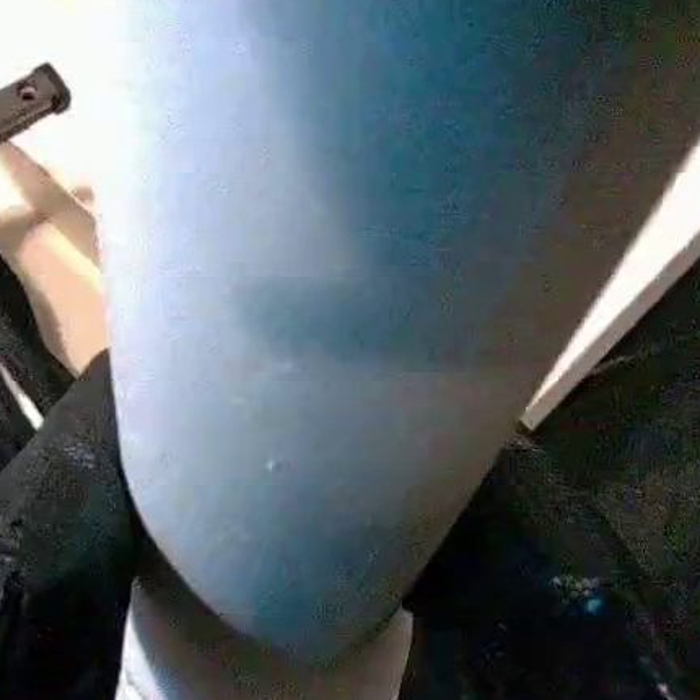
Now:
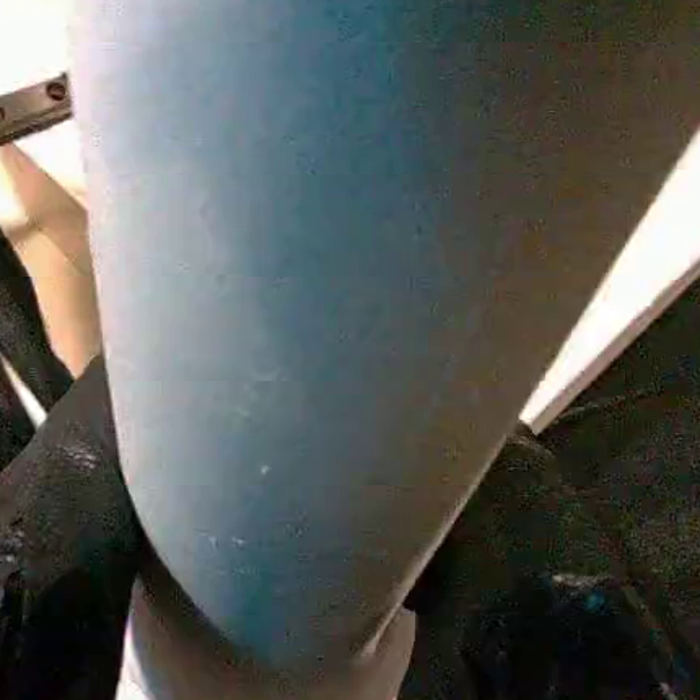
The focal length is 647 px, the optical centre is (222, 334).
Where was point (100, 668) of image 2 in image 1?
on the gripper
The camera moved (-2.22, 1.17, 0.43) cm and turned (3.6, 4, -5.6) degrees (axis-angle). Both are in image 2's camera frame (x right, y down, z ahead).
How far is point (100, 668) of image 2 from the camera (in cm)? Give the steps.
Match in image 1: it moves with the camera, so can't triangulate
Estimated depth ≈ 6.8 cm
